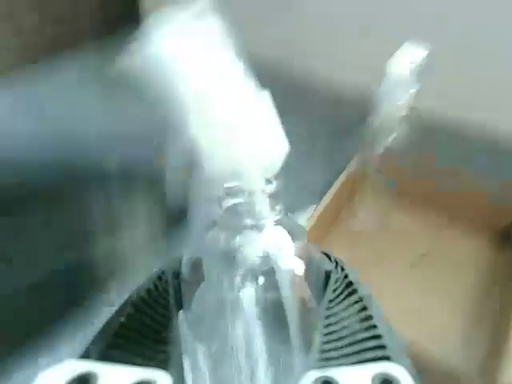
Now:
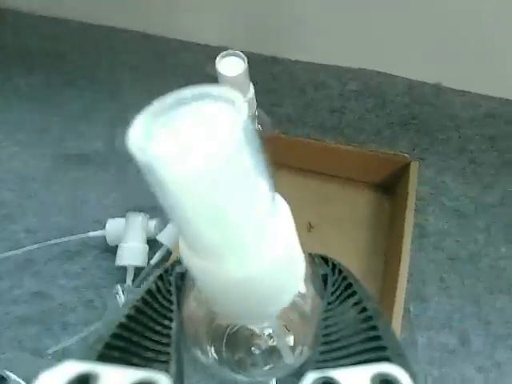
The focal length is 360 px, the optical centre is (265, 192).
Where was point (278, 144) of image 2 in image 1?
[387, 180]
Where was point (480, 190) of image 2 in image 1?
out of view
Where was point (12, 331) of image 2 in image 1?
[124, 288]
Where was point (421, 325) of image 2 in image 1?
out of view
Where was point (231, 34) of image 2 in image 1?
[347, 98]
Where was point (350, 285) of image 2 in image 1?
on the gripper
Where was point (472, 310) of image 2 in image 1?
out of view
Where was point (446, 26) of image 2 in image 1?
out of view
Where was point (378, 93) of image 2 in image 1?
[485, 161]
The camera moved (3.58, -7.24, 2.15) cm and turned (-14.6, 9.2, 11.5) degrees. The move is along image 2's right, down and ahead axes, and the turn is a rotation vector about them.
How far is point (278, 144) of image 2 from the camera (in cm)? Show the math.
Match in image 1: (387, 180)
Lens distortion: small
With the camera's turn undone = (387, 180) rotated by (14.6, -9.2, -11.5) degrees = (316, 69)
Parallax in y = 69 - 144 = -75 px
Pixels from centre = 69 - 192 = -123 px
Depth = (focal length × move down - pixels from centre × move ahead) / parallax = (360 × (-7.24) - (-123) × 2.15) / (-75) = (-2606.4 - (-264.45)) / (-75) = -2341.95 / (-75) = 31.2 cm
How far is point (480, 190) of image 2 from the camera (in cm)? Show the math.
Match in image 1: out of view, so can't triangulate
Depth ≈ 31.2 cm
